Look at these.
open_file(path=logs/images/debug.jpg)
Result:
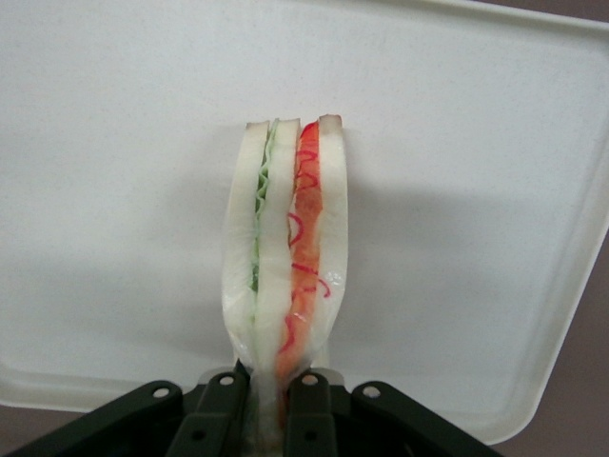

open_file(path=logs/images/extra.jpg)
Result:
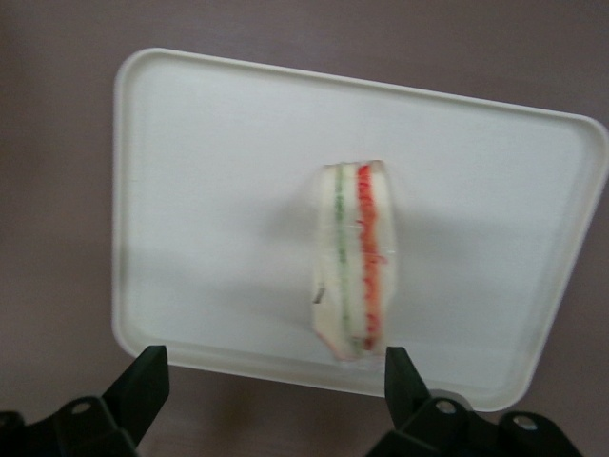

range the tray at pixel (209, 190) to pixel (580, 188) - 11.8 inches.
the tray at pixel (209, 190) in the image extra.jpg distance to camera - 12.0 inches.
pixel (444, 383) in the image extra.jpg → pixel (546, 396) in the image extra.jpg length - 3.8 inches.
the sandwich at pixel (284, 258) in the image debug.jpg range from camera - 5.6 inches.
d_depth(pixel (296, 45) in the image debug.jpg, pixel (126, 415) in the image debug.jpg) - 3.5 inches.
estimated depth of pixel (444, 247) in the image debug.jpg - 8.8 inches.
